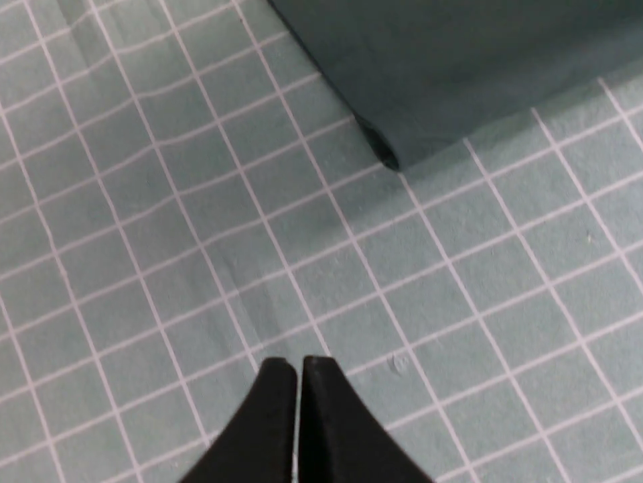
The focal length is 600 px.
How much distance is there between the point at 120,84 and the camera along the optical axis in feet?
1.41

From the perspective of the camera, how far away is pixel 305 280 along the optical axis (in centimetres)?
39.5

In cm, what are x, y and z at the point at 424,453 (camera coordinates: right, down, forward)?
(6.2, 12.8, 37.1)

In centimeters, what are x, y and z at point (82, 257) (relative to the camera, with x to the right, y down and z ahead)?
(-16.4, 1.1, 40.7)

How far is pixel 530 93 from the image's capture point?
1.313 ft

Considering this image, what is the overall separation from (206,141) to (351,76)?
0.361ft

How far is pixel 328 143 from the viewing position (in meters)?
0.41

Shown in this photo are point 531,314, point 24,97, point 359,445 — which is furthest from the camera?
point 24,97

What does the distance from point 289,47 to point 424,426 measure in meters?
0.27

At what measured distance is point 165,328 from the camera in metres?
0.40

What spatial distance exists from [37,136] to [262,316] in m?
0.21

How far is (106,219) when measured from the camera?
1.350 feet

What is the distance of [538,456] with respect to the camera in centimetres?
36.7

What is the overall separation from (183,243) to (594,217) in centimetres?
26.6

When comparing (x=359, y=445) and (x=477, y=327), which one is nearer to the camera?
(x=359, y=445)

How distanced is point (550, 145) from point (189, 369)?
0.28m

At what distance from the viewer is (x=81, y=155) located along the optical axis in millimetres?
422

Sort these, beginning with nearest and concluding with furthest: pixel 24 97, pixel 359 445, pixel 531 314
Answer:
pixel 359 445
pixel 531 314
pixel 24 97

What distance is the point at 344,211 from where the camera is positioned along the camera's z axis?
15.87 inches

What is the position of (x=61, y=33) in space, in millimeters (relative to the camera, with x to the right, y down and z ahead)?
(-193, -154, 441)

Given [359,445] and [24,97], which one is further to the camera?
[24,97]

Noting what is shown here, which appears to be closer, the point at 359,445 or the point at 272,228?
the point at 359,445

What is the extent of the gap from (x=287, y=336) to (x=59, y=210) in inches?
7.21
